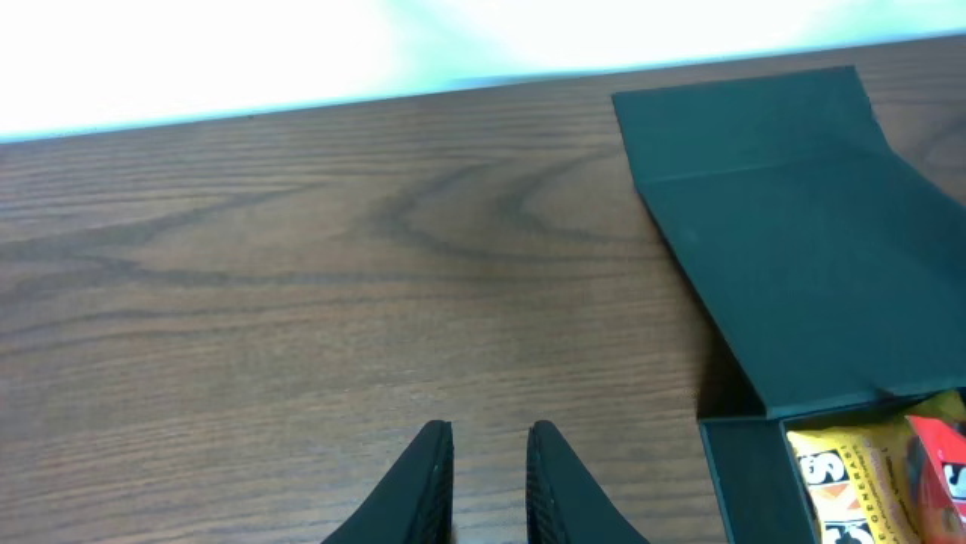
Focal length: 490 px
Aiming the tool tip at the yellow snack packet without moving forward requires 7 inches to the right and 5 inches down.
